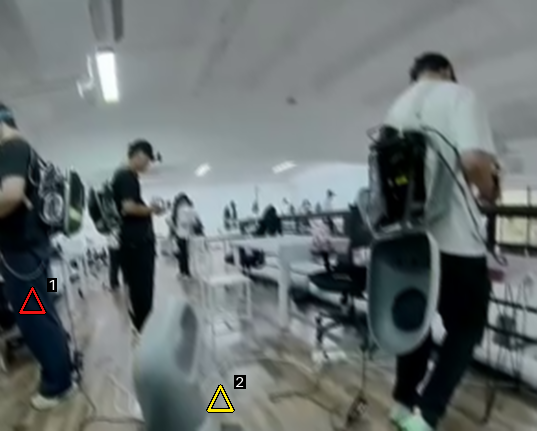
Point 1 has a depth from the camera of 1.05 metres.
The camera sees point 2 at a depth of 1.32 metres.
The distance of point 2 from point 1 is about 1.18 metres.
